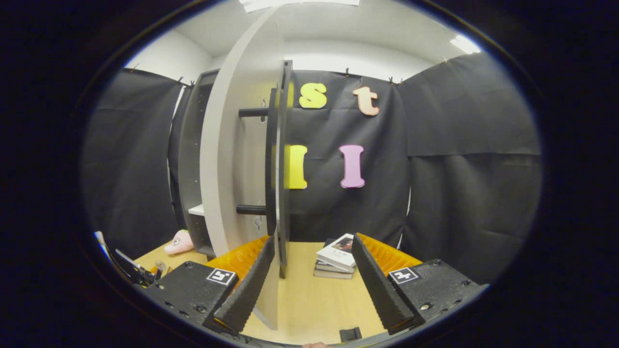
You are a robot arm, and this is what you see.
[INFO] camera-to-pixel (327,269) distance: 56.2 cm
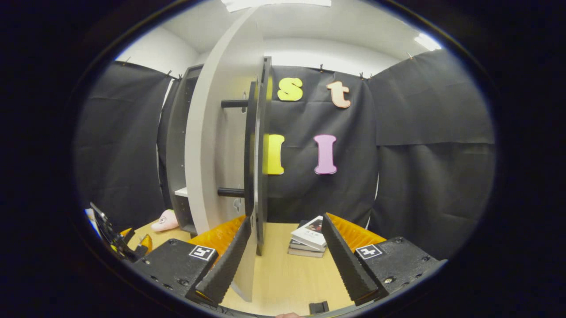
[INFO] camera-to-pixel (164,141) distance: 87.2 cm
